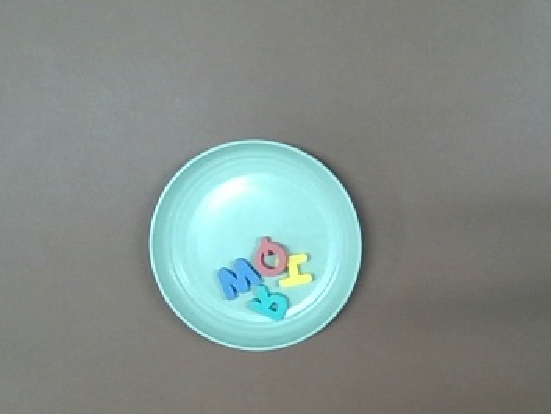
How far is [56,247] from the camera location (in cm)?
60.3

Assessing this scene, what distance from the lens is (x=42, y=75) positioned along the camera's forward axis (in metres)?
0.591

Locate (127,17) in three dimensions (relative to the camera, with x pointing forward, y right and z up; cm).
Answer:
(58.3, -13.5, 17.1)

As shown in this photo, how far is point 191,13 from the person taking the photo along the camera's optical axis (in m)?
0.579

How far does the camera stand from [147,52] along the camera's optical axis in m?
0.584

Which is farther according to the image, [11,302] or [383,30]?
[11,302]

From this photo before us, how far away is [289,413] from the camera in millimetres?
601

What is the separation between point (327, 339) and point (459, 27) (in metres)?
0.319

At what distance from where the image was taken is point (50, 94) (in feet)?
1.943

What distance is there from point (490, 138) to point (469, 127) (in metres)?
0.023

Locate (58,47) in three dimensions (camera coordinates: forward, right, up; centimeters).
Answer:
(58.9, -20.0, 14.5)

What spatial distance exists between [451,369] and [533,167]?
0.695 ft

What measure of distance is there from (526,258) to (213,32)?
1.202ft

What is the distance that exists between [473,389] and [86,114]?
0.464 m

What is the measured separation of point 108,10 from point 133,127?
10.6cm

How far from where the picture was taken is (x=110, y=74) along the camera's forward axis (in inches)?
23.14

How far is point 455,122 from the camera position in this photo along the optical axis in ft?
1.876

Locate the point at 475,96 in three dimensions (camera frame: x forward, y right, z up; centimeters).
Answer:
(56.9, 18.6, 10.2)

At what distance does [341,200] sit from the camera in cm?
56.3
